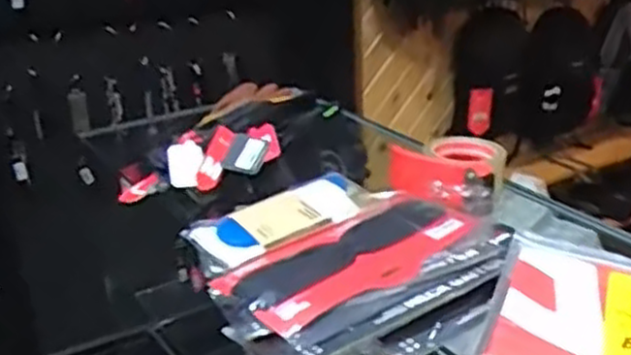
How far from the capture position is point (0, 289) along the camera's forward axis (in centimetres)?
174.4

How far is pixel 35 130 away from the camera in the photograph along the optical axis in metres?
1.725

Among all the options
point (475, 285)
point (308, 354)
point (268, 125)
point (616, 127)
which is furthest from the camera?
point (616, 127)

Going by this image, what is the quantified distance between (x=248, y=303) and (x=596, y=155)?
1994 millimetres

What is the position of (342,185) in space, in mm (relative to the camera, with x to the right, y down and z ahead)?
(32, 10, 896)

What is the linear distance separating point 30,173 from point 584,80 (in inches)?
62.40

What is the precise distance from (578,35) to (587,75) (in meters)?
0.137

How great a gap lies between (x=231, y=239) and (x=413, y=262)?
19.6 centimetres

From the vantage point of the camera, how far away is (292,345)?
637 millimetres

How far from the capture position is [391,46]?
206.7cm

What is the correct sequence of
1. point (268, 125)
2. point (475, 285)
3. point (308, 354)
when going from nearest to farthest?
point (308, 354) < point (475, 285) < point (268, 125)

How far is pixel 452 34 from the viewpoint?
2.116m

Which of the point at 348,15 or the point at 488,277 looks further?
the point at 348,15

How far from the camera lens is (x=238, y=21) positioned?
186.0 cm

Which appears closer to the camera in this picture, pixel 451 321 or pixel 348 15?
pixel 451 321

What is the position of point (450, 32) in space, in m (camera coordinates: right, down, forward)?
(0.363, -0.388, 2.090)

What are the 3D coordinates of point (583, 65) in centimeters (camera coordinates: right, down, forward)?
(79.7, -33.3, 230.2)

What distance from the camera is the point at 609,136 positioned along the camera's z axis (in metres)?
2.439

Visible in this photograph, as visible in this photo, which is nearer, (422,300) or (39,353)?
(422,300)

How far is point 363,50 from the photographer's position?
79.32 inches

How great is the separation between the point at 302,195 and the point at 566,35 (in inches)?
64.45

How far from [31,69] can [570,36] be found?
1468 mm

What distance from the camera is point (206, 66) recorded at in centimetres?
184.9
